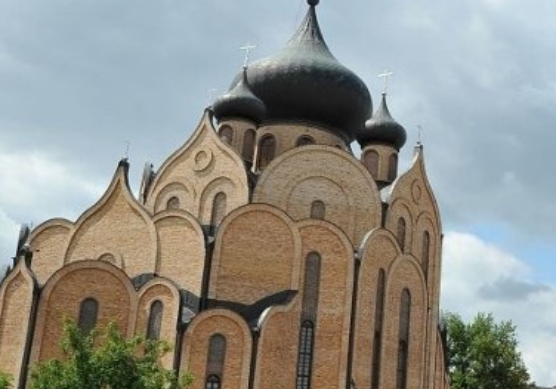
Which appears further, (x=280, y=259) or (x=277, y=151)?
(x=277, y=151)

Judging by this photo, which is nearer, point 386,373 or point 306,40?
point 386,373

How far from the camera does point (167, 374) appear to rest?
21769mm

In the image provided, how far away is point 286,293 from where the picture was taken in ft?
111

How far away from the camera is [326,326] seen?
33.4m

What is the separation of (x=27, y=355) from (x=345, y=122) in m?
17.4

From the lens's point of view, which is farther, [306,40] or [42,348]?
[306,40]

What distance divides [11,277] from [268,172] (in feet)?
34.2

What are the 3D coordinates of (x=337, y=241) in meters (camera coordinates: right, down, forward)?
(2.23, 1.76, 34.29)

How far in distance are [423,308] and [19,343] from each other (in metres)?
15.7

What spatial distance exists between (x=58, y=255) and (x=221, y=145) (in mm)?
7684

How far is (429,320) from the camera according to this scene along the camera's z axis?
129 feet

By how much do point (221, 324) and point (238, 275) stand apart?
269cm

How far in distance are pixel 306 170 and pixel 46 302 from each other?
11.3 m

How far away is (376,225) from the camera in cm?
3700

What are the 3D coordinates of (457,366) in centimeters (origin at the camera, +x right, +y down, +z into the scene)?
(990, 945, 5068)

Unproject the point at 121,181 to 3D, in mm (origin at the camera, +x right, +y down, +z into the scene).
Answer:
(-6059, -524, 36223)

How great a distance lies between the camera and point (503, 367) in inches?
1928

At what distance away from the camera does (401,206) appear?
1552 inches

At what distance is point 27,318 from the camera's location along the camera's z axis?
32.0 m

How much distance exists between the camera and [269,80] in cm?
4096
